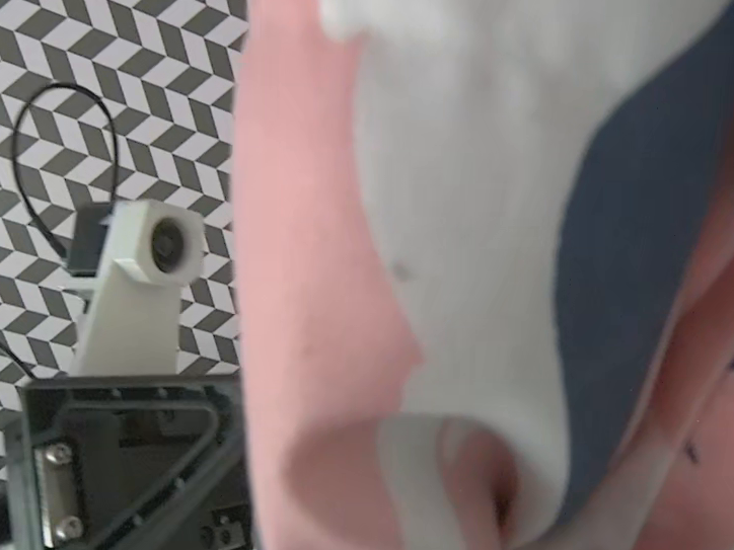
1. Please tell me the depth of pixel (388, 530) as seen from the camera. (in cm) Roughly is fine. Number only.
6
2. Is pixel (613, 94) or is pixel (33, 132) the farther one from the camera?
pixel (33, 132)
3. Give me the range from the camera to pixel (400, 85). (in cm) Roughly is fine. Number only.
5
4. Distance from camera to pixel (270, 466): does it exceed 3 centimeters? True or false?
True
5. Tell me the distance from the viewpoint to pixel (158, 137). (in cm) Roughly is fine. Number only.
68
